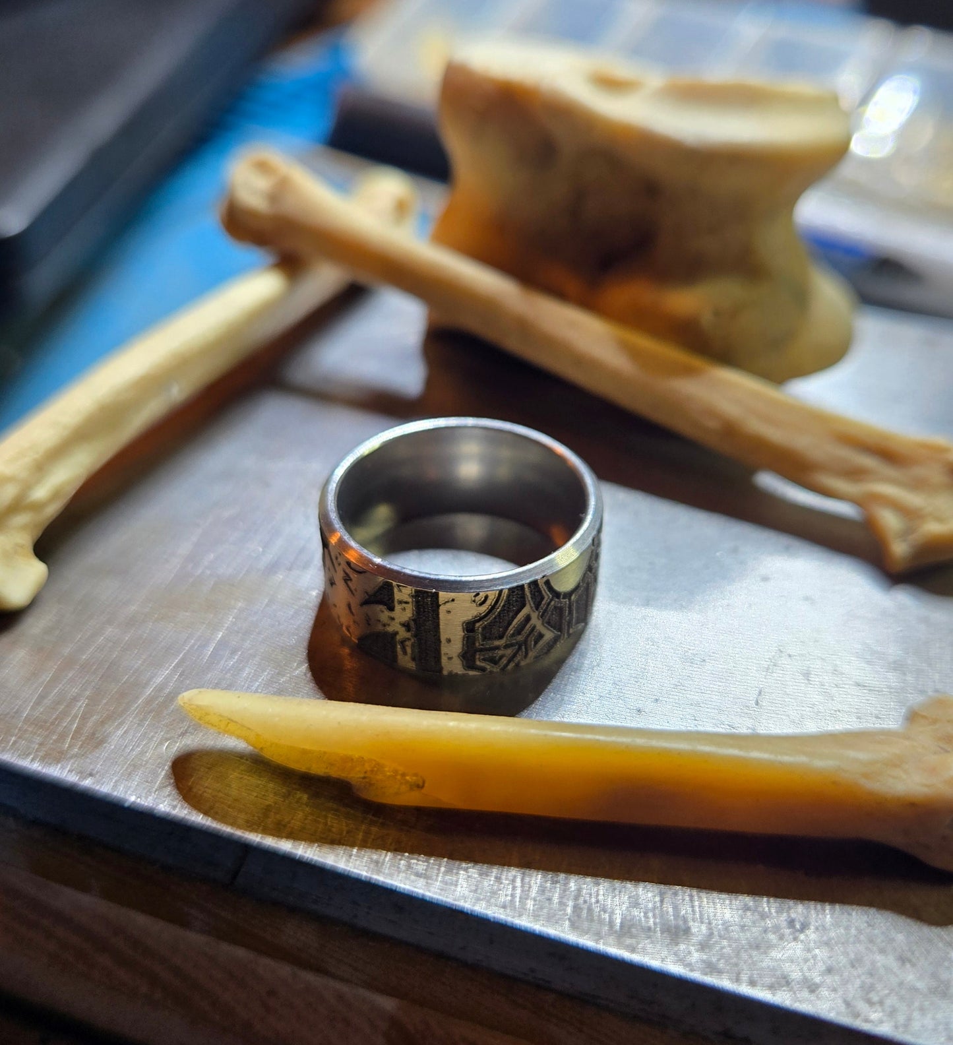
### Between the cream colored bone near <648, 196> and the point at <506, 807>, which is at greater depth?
Farther: the cream colored bone near <648, 196>

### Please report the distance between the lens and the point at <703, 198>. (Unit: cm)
That's 13.2 centimetres.

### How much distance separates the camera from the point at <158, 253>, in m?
Somewhere near 0.190 metres.

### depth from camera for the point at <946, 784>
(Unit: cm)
Its depth is about 10.2 centimetres.

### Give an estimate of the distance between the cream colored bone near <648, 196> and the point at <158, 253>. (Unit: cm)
About 8.0 centimetres apart.

